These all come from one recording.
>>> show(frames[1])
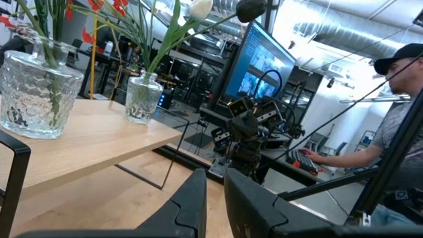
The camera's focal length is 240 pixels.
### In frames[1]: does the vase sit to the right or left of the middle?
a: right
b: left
b

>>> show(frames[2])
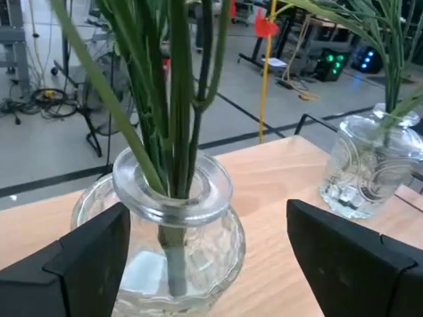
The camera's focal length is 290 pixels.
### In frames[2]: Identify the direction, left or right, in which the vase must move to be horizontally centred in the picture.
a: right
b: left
b

